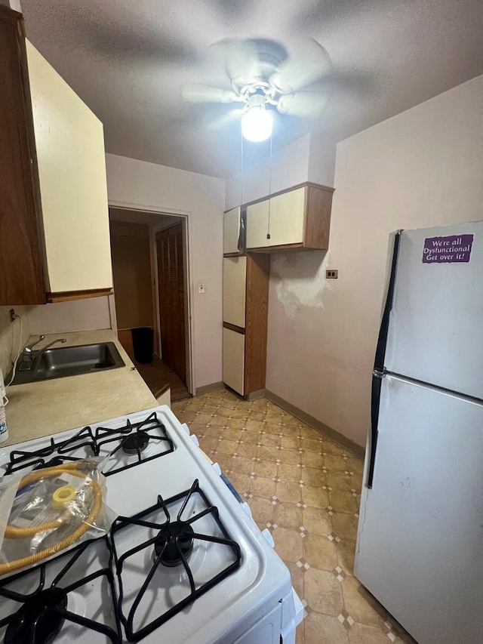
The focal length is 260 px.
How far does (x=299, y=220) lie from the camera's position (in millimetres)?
1932

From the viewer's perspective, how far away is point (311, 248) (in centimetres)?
208

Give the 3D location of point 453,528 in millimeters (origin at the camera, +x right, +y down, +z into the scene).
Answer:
(705, 689, 864)

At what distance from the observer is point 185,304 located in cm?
291

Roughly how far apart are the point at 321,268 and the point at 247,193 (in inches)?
39.7

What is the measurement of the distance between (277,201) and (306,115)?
646 mm

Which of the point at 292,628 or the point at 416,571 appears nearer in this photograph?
the point at 292,628

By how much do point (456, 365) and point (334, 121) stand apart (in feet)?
5.39

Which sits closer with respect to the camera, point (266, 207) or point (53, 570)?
point (53, 570)

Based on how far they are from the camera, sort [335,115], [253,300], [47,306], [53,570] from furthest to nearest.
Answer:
[253,300] → [47,306] → [335,115] → [53,570]

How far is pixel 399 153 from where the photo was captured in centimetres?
160

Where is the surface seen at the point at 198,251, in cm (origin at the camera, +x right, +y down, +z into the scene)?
(-45, -74, 271)

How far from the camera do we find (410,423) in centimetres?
95

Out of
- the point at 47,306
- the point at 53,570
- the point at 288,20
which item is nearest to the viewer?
the point at 53,570

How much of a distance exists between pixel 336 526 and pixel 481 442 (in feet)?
3.60

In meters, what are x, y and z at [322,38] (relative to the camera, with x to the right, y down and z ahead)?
(0.33, -1.14, 1.04)

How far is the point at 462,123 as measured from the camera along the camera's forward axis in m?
1.34

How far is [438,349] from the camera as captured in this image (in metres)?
0.86

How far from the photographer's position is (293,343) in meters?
2.52

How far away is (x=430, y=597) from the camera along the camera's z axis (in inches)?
37.0

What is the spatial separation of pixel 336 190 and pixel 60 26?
5.69ft

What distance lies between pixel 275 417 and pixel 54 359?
1940 millimetres

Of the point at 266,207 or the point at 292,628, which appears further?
the point at 266,207
